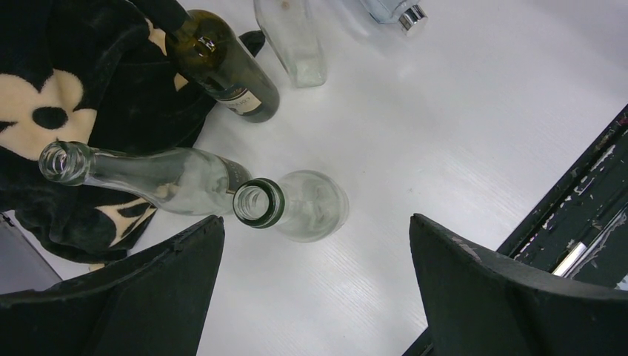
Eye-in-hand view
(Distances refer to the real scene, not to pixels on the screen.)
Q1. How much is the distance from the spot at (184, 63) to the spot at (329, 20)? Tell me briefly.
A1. The distance is about 280 mm.

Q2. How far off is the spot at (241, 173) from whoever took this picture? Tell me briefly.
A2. Approximately 448 mm.

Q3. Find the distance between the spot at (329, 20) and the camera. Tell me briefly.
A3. The spot at (329, 20) sits about 512 mm away.

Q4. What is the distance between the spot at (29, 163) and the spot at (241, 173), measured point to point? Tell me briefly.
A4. The distance is about 222 mm.

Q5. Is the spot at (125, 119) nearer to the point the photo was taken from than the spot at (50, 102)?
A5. No

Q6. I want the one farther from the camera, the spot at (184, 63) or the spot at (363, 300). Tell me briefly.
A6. Looks like the spot at (363, 300).

